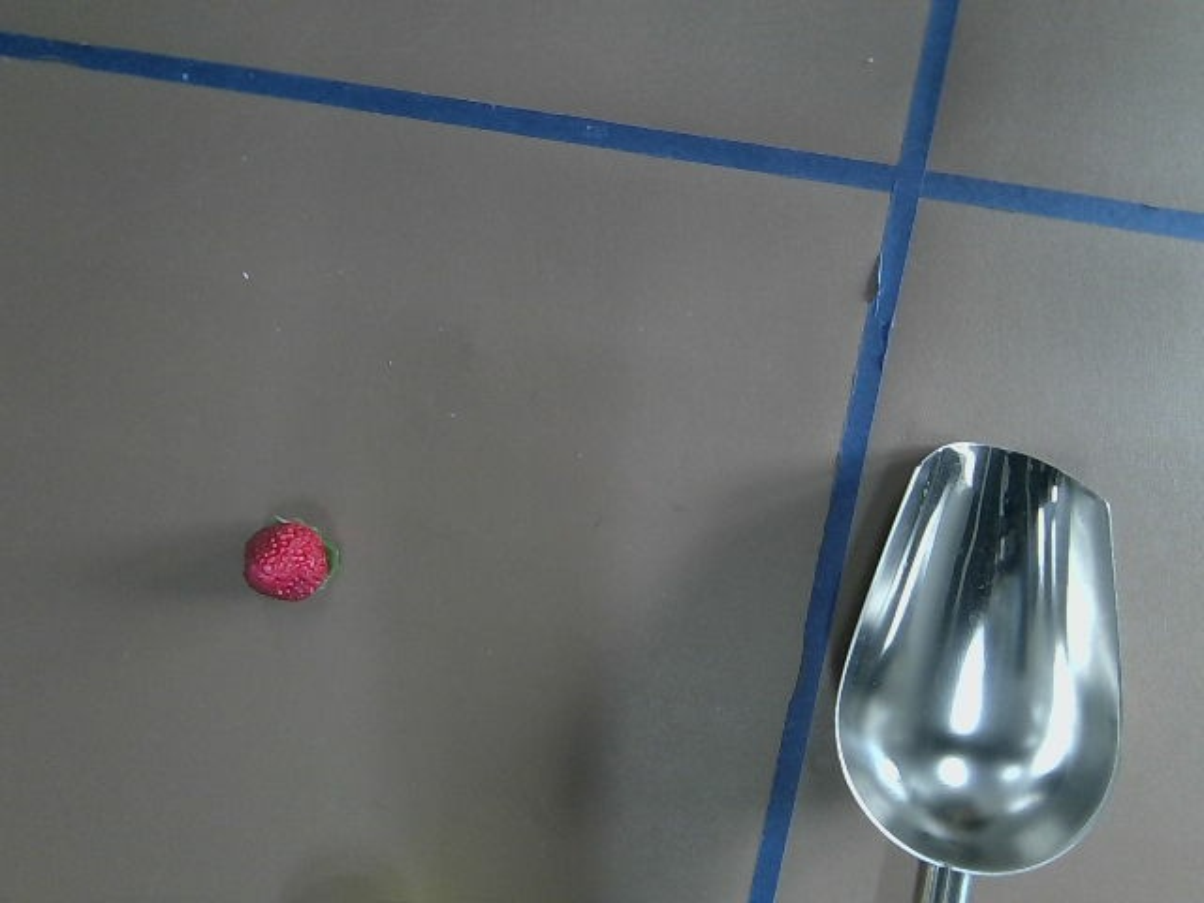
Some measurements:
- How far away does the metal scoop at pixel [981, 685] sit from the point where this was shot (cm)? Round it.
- about 32 cm
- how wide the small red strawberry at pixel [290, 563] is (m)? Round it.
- about 0.03 m
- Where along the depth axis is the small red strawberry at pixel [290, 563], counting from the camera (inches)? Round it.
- about 13 in
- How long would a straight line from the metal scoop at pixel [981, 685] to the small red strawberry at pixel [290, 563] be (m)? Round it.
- about 0.26 m
